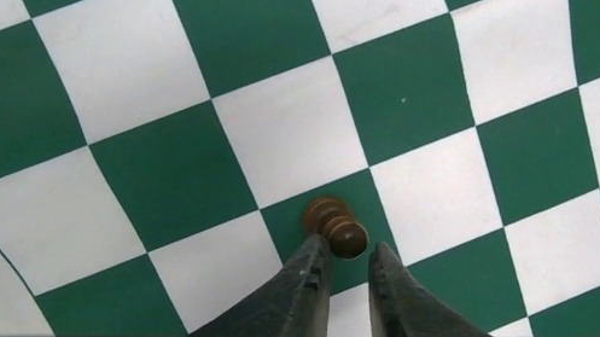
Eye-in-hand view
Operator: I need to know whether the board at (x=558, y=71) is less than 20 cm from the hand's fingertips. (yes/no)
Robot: yes
